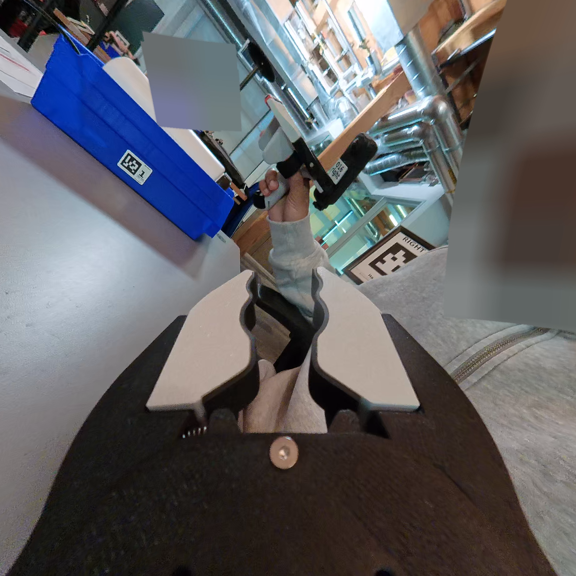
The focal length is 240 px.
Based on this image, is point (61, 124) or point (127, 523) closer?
point (127, 523)

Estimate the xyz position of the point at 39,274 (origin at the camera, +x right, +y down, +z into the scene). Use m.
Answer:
(-0.160, -0.009, 0.156)

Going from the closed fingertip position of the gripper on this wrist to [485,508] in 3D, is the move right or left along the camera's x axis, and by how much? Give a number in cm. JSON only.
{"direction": "right", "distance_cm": 3.9}

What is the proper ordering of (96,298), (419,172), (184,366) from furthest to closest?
(419,172)
(96,298)
(184,366)

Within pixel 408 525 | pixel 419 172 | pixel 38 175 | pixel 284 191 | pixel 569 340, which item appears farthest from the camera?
pixel 419 172

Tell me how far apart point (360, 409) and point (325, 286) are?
56 mm

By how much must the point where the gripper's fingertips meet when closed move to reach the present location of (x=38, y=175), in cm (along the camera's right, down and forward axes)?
(-23.4, -9.7, 8.4)

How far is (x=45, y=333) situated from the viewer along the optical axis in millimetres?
133

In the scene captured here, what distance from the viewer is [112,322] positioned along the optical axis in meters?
0.173

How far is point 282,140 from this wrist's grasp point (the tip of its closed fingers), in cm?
26.2

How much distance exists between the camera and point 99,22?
266.8cm

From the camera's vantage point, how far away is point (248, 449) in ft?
0.166

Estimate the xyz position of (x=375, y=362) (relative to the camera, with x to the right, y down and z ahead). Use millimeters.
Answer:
(27, 23, 74)

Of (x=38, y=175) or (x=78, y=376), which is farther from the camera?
(x=38, y=175)

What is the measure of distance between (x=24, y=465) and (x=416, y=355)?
0.151 metres

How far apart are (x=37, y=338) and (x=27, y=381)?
26mm

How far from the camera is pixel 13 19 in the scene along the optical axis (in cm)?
197.1

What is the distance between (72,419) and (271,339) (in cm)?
158.9

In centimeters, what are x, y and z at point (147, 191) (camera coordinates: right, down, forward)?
(-22.6, -15.5, 38.8)

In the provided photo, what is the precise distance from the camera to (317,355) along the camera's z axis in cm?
7.6

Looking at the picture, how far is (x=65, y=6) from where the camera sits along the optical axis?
246.8 cm

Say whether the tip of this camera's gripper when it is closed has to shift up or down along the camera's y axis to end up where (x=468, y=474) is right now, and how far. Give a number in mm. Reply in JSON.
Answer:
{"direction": "down", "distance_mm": 48}

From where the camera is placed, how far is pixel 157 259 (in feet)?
0.936

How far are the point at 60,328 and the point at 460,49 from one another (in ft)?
11.107

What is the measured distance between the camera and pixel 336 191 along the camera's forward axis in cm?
40.3

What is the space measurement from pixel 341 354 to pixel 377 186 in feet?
16.330
